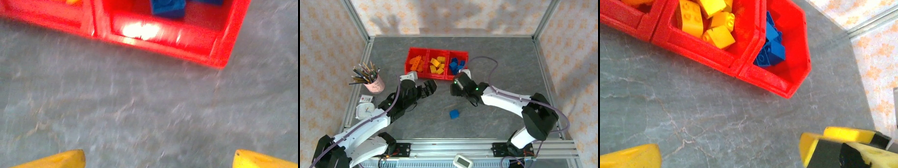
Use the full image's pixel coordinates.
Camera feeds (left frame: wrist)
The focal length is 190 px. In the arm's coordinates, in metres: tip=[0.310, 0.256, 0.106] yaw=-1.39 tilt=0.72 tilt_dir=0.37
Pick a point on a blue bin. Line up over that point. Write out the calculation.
Blue bin: at (161, 44)
Where the gripper would land: (175, 148)
Gap right in the image ≈ -0.006 m
Gap up in the image ≈ 0.089 m
Image right, in the arm's axes = (cos(yaw), sin(yaw)) = (cos(-1.39), sin(-1.39)) = (0.180, -0.984)
Image up, in the arm's axes = (-sin(yaw), cos(yaw)) = (0.984, 0.180)
Move = gap right × image right + gap up × image up = -0.006 × (0.180, -0.984) + 0.089 × (0.984, 0.180) = (0.086, 0.022) m
Target = tip + move = (0.310, 0.256) + (0.086, 0.022) = (0.396, 0.278) m
Distance to move = √(0.086² + 0.022²) = 0.089 m
Already lined up (within 0.02 m)? 0.089 ≥ 0.02, so no
